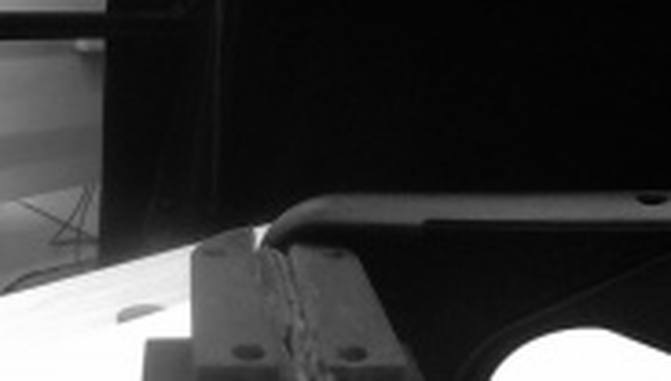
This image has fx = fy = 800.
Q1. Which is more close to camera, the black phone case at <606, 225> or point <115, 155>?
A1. black phone case at <606, 225>

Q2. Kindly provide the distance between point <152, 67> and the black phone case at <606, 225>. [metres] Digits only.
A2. 1.48

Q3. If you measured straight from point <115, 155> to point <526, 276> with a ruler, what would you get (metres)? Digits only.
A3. 1.48

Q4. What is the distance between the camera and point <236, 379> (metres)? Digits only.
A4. 0.08

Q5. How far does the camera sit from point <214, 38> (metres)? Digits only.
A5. 1.56

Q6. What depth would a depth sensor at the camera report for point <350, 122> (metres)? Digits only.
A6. 1.70

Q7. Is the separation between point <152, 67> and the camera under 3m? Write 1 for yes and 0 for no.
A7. 1

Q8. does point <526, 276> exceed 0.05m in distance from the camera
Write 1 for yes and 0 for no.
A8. 1

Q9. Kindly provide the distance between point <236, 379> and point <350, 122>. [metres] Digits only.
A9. 1.63

